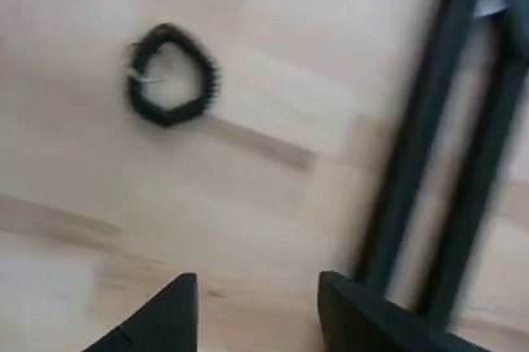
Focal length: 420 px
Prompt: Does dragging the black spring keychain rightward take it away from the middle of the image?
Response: no

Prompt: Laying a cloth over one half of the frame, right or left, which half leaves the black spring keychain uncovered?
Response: right

